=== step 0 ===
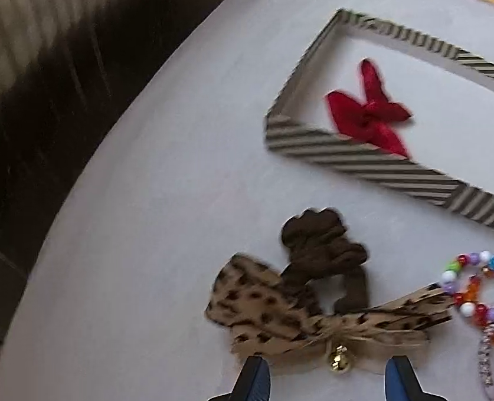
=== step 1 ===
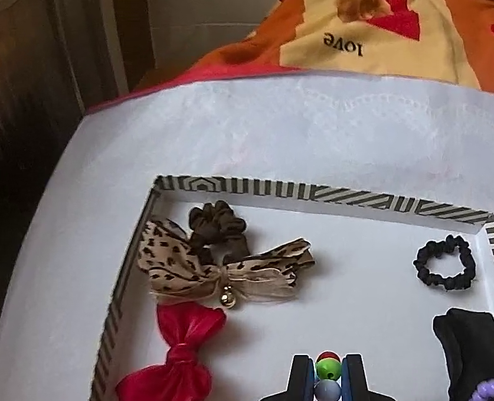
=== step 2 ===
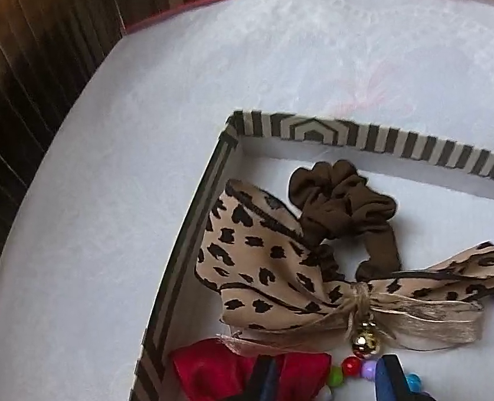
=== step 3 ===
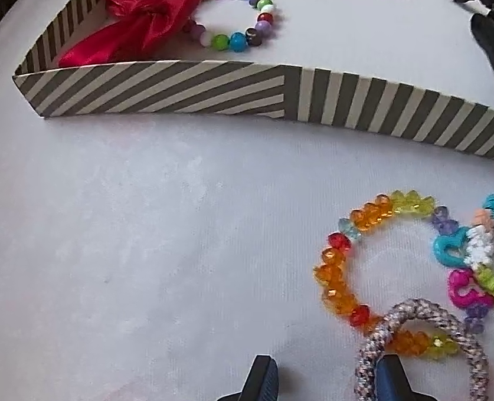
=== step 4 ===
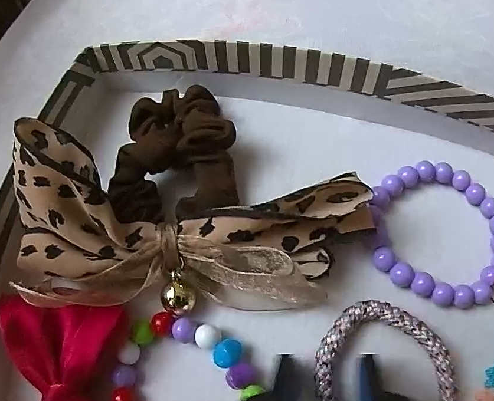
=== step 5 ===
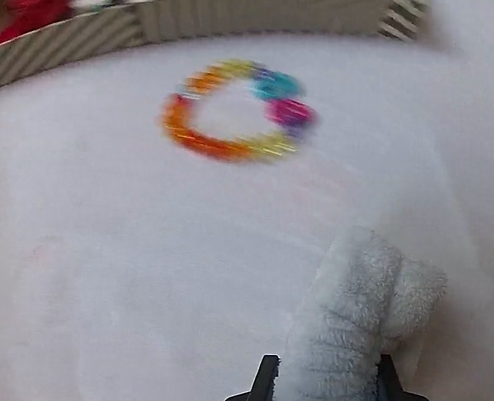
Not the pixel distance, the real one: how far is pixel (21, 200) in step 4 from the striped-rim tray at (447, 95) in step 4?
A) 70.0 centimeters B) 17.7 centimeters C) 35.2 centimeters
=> B)
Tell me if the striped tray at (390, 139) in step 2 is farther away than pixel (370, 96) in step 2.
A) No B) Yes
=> A)
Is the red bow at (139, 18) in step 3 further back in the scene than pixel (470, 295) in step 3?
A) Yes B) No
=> A)
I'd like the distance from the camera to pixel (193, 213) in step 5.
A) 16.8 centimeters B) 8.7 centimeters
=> A)
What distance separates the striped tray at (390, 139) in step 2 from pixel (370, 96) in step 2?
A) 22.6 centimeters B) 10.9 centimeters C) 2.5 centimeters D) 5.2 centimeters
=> D)
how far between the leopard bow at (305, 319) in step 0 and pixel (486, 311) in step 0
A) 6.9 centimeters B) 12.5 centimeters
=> B)
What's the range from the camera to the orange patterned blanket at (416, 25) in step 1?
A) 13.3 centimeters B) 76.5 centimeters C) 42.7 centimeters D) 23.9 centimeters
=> C)
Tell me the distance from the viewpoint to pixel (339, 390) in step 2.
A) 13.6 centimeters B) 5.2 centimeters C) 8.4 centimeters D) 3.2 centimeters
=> A)
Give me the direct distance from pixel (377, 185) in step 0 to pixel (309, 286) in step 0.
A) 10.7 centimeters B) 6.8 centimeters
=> A)
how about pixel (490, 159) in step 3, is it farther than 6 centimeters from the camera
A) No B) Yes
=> B)
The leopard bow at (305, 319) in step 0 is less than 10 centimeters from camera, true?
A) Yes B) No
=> B)
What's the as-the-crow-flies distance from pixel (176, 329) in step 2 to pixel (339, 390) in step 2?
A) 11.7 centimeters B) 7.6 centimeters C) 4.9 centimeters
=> B)
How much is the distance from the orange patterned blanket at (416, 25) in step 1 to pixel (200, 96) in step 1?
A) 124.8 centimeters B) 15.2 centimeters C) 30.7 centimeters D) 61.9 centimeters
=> C)
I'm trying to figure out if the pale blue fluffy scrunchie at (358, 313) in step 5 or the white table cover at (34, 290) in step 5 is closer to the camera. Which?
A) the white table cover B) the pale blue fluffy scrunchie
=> B)
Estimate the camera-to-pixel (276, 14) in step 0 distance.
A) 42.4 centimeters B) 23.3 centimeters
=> A)
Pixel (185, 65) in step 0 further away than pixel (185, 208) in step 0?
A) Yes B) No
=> A)
